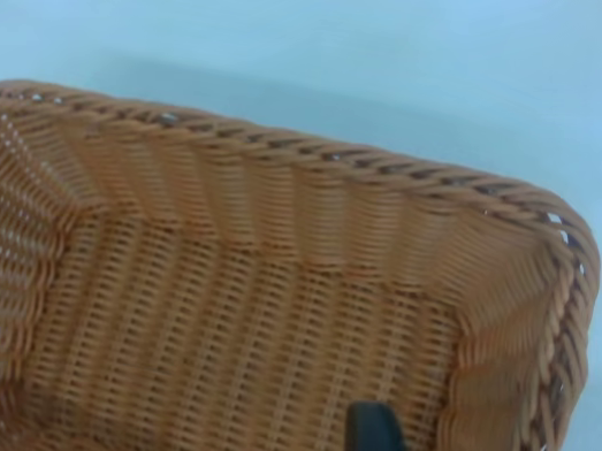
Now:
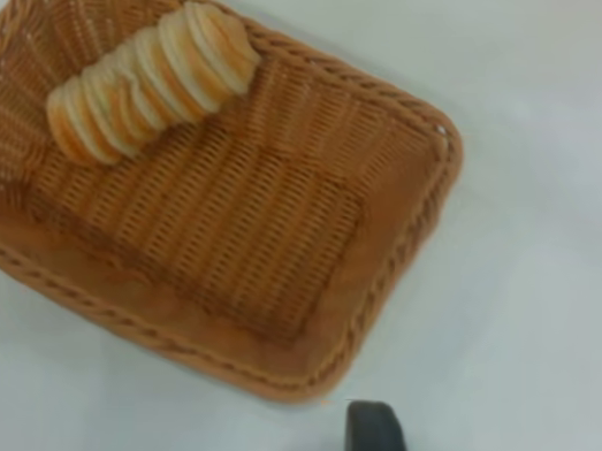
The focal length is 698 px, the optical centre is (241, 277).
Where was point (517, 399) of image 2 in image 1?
out of view
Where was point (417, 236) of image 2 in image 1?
[555, 400]
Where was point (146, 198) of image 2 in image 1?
[164, 368]
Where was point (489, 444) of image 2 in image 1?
out of view
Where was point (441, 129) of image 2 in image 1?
[552, 217]
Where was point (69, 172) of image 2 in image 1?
[66, 353]
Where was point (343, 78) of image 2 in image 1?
[384, 171]
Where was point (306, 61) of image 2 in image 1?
[326, 158]
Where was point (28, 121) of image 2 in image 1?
out of view
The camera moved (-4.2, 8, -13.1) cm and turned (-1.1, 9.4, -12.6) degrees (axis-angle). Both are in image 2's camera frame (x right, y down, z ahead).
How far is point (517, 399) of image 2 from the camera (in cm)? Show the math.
In image 1: out of view, so can't triangulate
Estimated depth: about 45.9 cm
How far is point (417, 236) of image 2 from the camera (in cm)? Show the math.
In image 1: (555, 400)
Lens distortion: small
Without the rotation = (555, 400) rotated by (1.1, -9.4, 12.6) degrees = (395, 430)
Disparity in y = 430 - 236 = 194 px
Pixels from centre = 430 - 277 = 153 px
Depth = (focal length * move down - pixels from centre * move ahead) / disparity = (698 * 8 - 153 * (-13.1)) / 194 = (5584 - (-2004.3)) / 194 = 7588.3 / 194 = 39.1 cm
